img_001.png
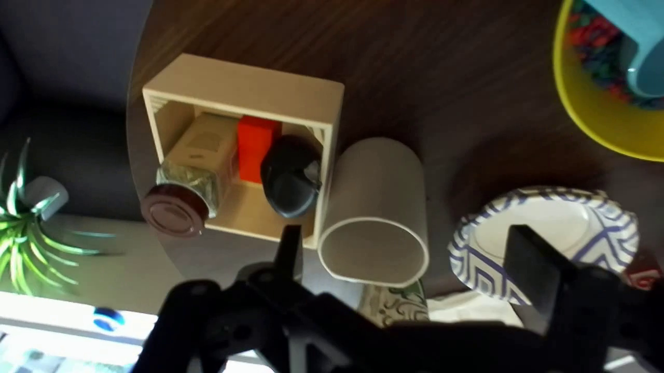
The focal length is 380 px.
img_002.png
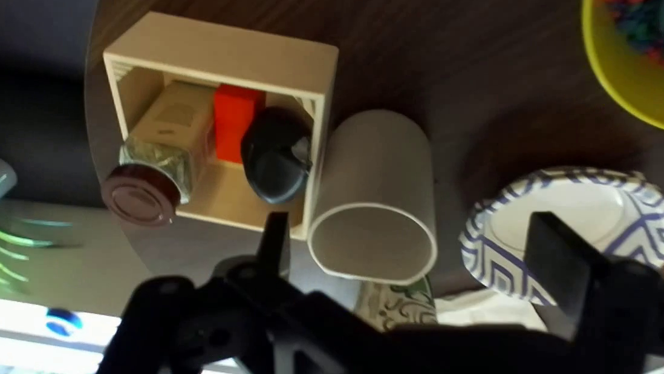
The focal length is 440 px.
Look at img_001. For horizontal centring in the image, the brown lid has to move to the right.
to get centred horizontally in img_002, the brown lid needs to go right.
